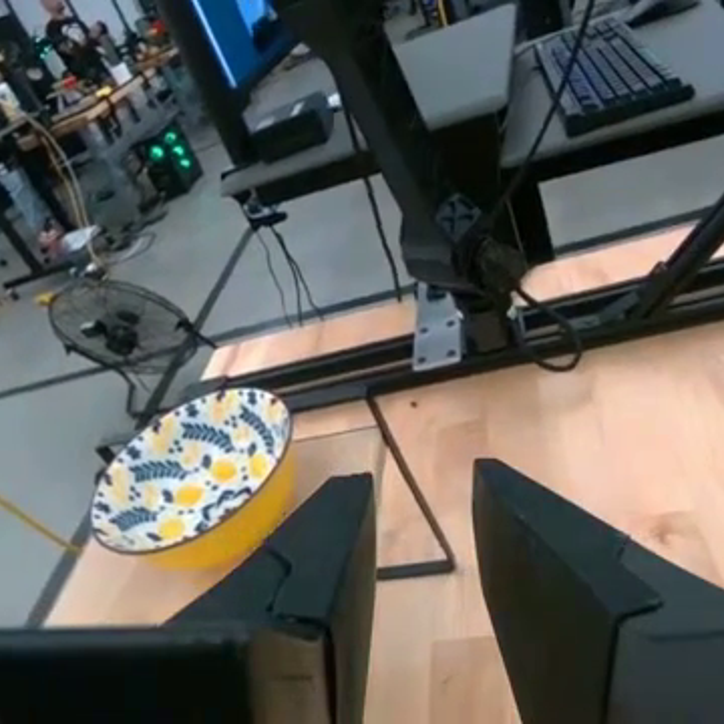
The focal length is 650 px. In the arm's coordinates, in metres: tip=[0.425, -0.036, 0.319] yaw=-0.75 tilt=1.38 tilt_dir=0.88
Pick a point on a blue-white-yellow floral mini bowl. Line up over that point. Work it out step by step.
Blue-white-yellow floral mini bowl: pixel (200, 479)
Going straight down, the gripper lands: below the image
Offset right in the image ≈ -0.158 m
Offset up in the image ≈ 0.214 m
Image right, in the arm's axes = (cos(yaw), sin(yaw)) = (cos(-0.75), sin(-0.75)) = (0.732, -0.682)
Image up, in the arm's axes = (-sin(yaw), cos(yaw)) = (0.682, 0.732)
Move = offset right · image right + offset up · image up = -0.158 · (0.732, -0.682) + 0.214 · (0.682, 0.732) = (0.030, 0.264) m
Goal = tip + move = (0.425, -0.036) + (0.030, 0.264) = (0.455, 0.228) m
Length of the move = √(0.030² + 0.264²) = 0.266 m
Lined up already (within 0.02 m)? 0.266 ≥ 0.02, so no
